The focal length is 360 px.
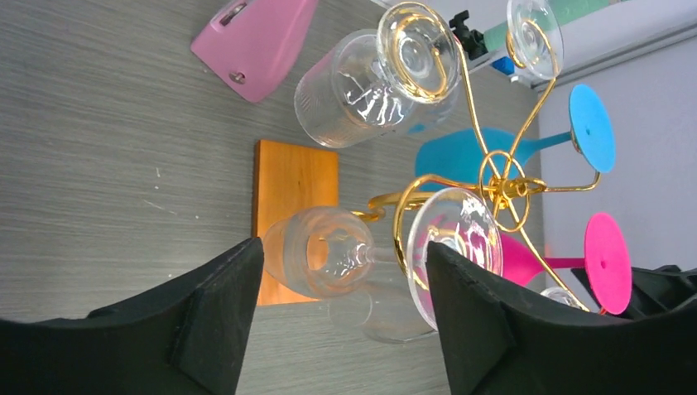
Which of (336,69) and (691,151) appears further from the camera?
(691,151)

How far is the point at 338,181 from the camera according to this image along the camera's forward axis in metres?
0.552

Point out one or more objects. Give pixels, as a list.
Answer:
- clear glass [321, 252]

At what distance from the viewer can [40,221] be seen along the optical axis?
1.139 feet

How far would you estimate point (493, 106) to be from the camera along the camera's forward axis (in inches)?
32.39

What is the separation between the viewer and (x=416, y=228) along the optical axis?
15.5 cm

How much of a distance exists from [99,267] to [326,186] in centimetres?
28.5

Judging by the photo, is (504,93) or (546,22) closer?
(546,22)

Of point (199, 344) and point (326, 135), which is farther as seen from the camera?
point (326, 135)

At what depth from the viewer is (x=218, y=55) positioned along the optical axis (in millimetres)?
432

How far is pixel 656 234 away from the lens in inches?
28.88

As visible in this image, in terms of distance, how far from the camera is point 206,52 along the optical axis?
0.438 m

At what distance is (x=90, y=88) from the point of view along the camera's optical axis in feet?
1.258

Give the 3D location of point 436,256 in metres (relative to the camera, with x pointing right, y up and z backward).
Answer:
(0.030, -0.020, -0.122)

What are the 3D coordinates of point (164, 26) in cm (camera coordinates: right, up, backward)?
(-22.5, 20.9, -43.4)

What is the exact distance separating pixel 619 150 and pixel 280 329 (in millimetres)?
830

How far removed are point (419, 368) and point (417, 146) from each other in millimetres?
387

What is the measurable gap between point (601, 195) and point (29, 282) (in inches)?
40.15
